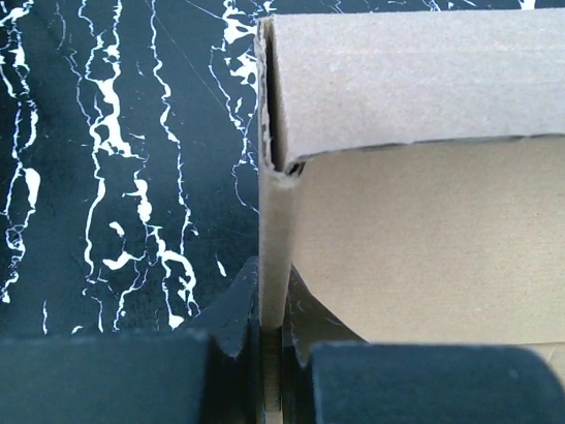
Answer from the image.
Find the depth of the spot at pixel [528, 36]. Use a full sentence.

Seen from the camera, the spot at pixel [528, 36] lies at a depth of 9.2 centimeters.

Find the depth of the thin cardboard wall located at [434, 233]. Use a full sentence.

Seen from the camera, the thin cardboard wall located at [434, 233] lies at a depth of 15.7 centimeters.

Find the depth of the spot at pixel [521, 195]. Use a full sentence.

Seen from the camera, the spot at pixel [521, 195] lies at a depth of 14.8 centimeters.

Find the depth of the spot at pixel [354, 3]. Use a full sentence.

Seen from the camera, the spot at pixel [354, 3] lies at a depth of 30.1 centimeters.

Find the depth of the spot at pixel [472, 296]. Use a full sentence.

Seen from the camera, the spot at pixel [472, 296] lies at a depth of 17.9 centimeters.

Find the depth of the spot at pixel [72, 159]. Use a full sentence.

Seen from the camera, the spot at pixel [72, 159] lies at a depth of 25.7 centimeters.

